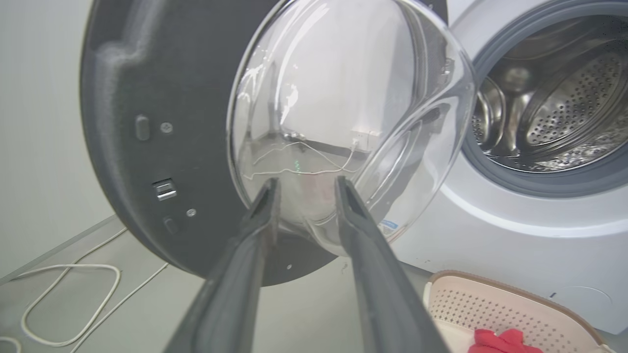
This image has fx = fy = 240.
Which is at a greater distance from the camera, the point at (467, 33) or the point at (56, 201)?
[A] the point at (56, 201) [B] the point at (467, 33)
Answer:
A
Of the point at (490, 319) and the point at (572, 75), which one is farther from the camera?
[A] the point at (572, 75) [B] the point at (490, 319)
Answer:
A
the point at (514, 36) vs the point at (561, 279), which is further away
[A] the point at (514, 36) [B] the point at (561, 279)
Answer:
B
What's the distance from my viewpoint to the point at (578, 121)?
[A] 65 cm [B] 108 cm
Answer:
A
